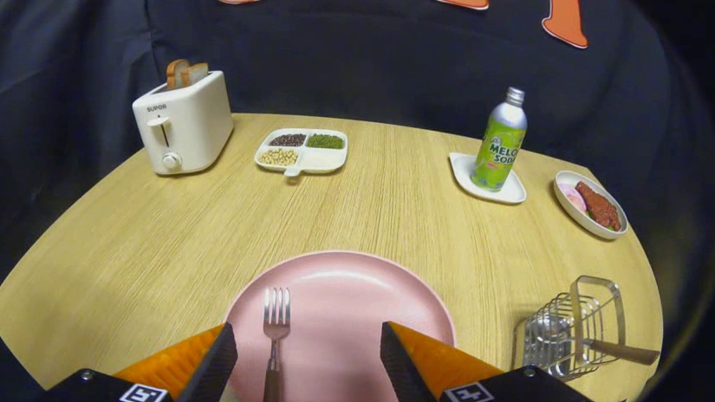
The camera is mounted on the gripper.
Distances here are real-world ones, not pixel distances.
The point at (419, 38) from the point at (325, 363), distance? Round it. About 72 cm
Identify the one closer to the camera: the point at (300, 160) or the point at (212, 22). The point at (300, 160)
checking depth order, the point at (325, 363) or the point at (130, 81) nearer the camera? The point at (325, 363)
